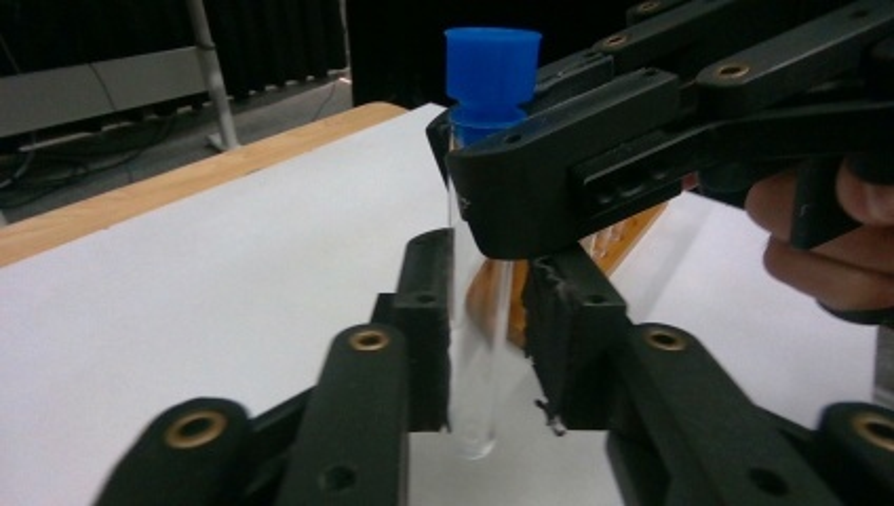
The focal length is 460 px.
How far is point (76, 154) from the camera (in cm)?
171.4
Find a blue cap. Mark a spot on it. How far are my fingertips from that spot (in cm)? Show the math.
Where the fingertips would meet: pixel (486, 284), depth: about 11.4 cm
Blue cap: pixel (492, 53), depth: about 7.3 cm
Ahead = object depth - fingertip depth = 7.3 - 11.4 = -4.1 cm
Right of the fingertips: about -0.2 cm
Down from the fingertips: about -3.9 cm
Distance = sqrt(ahead^2 + right^2 + down^2) = sqrt((-4.1)^2 + (-0.2)^2 + (-3.9)^2) = 5.7 cm
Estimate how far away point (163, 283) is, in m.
0.32
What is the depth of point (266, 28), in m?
2.15
